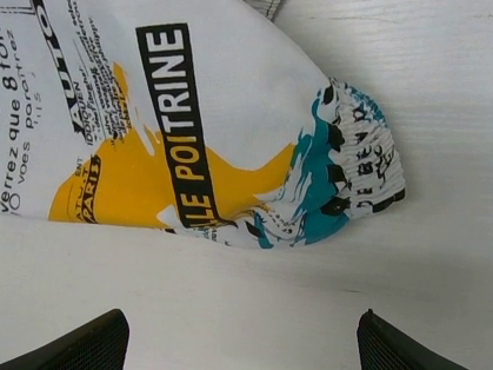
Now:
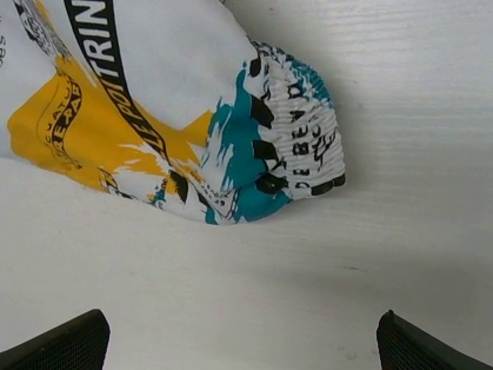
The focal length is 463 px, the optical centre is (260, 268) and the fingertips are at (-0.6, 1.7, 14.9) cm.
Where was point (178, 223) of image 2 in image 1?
[198, 245]
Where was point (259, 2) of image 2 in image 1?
[302, 27]
